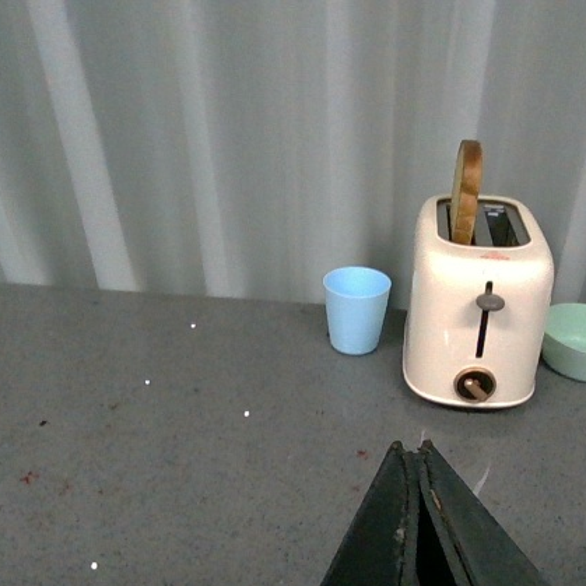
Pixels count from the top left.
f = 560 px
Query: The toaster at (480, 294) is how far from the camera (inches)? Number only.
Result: 19.3
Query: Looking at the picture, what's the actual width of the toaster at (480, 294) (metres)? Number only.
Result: 0.125
